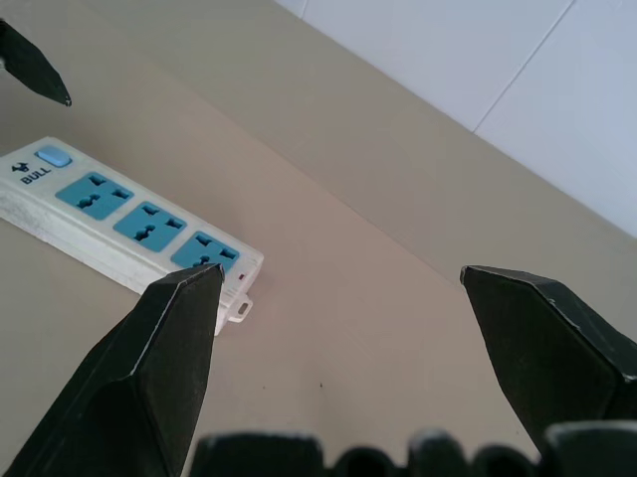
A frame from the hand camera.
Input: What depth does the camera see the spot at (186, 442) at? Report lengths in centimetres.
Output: About 7.3 cm from the camera.
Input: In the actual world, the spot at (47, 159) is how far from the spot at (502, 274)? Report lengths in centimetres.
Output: About 28.4 cm, straight-line.
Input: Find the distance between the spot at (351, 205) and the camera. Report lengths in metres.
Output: About 0.423 m.
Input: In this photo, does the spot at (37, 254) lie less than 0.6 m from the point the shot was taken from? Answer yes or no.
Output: Yes
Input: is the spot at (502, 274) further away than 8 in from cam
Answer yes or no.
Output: No
